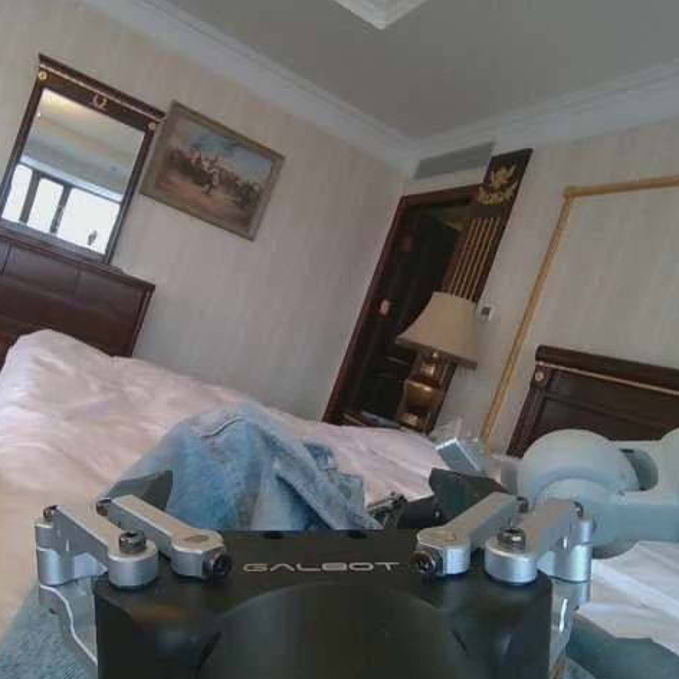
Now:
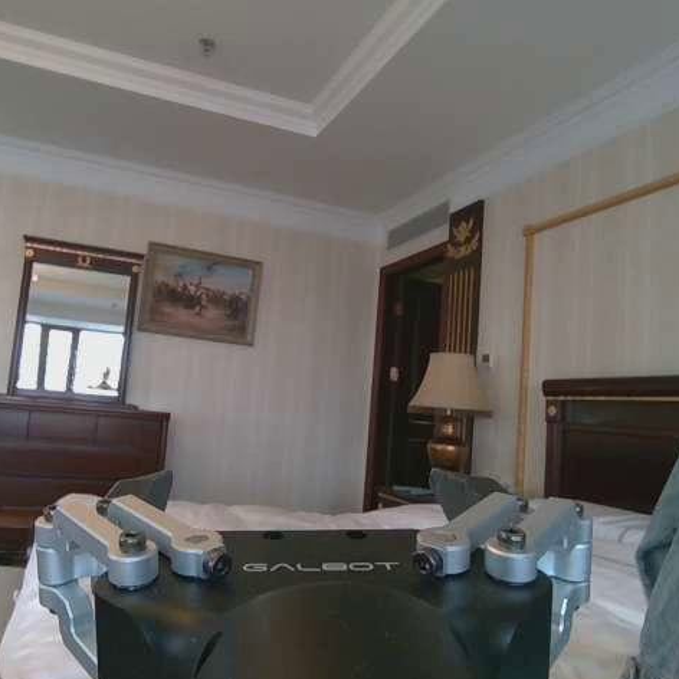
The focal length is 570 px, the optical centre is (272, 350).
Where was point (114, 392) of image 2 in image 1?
[101, 250]
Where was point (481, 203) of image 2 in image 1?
[528, 152]
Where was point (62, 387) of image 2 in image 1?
[47, 233]
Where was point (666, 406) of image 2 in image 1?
[656, 396]
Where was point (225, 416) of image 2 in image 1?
[208, 304]
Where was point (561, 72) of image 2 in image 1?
[668, 23]
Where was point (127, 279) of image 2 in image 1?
[140, 136]
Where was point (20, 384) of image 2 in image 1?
[5, 217]
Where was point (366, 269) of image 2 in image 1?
[386, 193]
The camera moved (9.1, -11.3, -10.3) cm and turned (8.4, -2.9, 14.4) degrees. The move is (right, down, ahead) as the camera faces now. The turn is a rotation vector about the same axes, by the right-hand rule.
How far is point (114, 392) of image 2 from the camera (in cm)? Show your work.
Same point in image 1: (101, 250)
Lens distortion: small
Corrected for the turn = (101, 250) rotated by (-8.4, 2.9, -14.4) degrees = (125, 375)
Parallax in y = 375 - 392 = -17 px
Pixels from centre = 375 - 350 = 25 px
Depth = (focal length * move down - pixels from centre * move ahead) / parallax = (570 * (-11.3) - 25 * (-10.3)) / (-17) = (-6441 - (-257.5)) / (-17) = -6183.5 / (-17) = 363.7 cm
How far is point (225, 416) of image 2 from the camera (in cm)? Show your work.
Same point in image 1: (208, 304)
Lens distortion: small
Corrected for the turn = (208, 304) rotated by (-8.4, 2.9, -14.4) degrees = (238, 401)
Parallax in y = 401 - 416 = -15 px
Pixels from centre = 401 - 350 = 51 px
Depth = (focal length * move down - pixels from centre * move ahead) / parallax = (570 * (-11.3) - 51 * (-10.3)) / (-15) = (-6441 - (-525.3)) / (-15) = -5915.7 / (-15) = 394.4 cm
